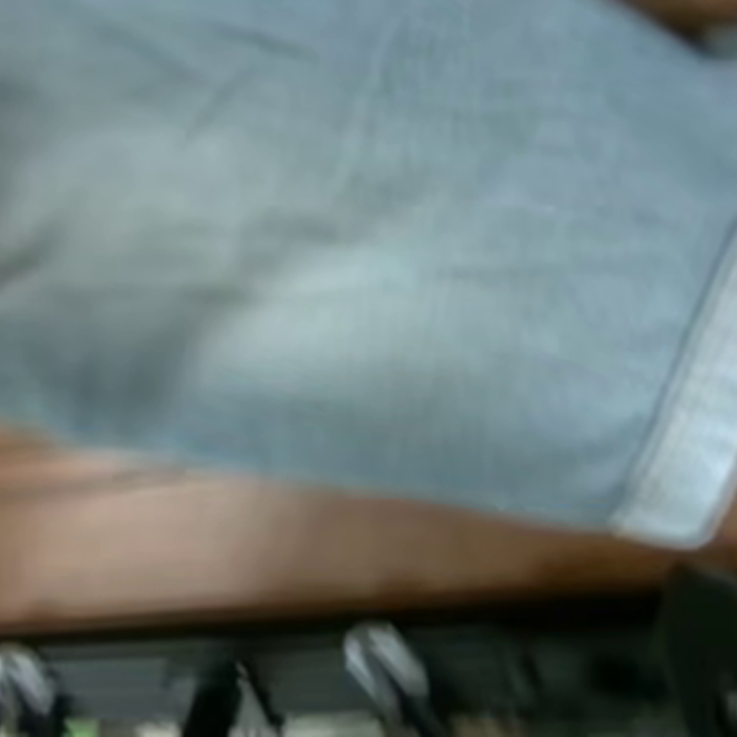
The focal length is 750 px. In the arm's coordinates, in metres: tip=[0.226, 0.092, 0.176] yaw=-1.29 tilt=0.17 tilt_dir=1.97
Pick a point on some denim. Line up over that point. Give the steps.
Denim: pixel (268, 195)
Where the gripper would land: (418, 193)
Offset right in the picture ≈ -0.054 m
Offset up in the picture ≈ -0.003 m
Picture right, in the arm's axes = (cos(yaw), sin(yaw)) = (cos(-1.29), sin(-1.29)) = (0.277, -0.961)
Picture up, in the arm's axes = (-sin(yaw), cos(yaw)) = (0.961, 0.277)
Move = offset right × picture right + offset up × picture up = -0.054 × (0.277, -0.961) + (-0.003) × (0.961, 0.277) = (-0.018, 0.051) m
New position = tip + move = (0.226, 0.092) + (-0.018, 0.051) = (0.208, 0.143) m
Distance to move = √((-0.018)² + 0.051²) = 0.054 m
Lined up to begin with (within 0.02 m)? 0.054 ≥ 0.02, so no
